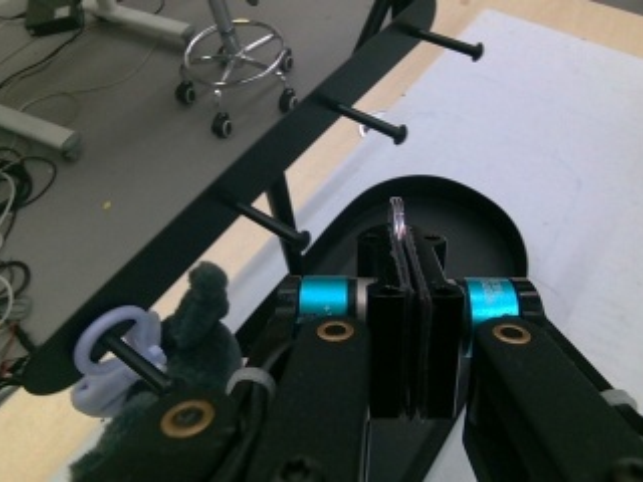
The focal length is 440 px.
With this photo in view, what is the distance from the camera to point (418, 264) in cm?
9.1

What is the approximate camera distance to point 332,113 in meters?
0.204

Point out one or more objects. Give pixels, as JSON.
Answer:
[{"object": "lilac ring", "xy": [109, 348]}]

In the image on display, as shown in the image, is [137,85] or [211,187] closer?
[211,187]

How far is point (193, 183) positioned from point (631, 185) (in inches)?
44.90

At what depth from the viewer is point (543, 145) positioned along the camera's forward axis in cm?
40.9

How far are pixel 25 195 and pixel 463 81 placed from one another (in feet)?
4.356

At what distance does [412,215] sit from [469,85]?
0.189 m

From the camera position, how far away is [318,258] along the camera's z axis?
352 millimetres

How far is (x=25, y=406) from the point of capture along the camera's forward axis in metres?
0.349

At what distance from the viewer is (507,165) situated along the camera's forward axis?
40.0 centimetres

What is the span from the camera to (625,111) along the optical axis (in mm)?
423

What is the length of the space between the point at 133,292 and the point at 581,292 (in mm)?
320

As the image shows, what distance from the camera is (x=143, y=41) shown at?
1702 mm

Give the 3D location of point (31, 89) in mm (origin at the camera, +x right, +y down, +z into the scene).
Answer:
(-1019, -535, 1599)

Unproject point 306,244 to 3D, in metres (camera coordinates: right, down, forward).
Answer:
(-0.005, 0.001, 0.161)

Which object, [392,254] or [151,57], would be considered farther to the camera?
[151,57]

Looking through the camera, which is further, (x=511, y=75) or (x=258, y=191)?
(x=511, y=75)
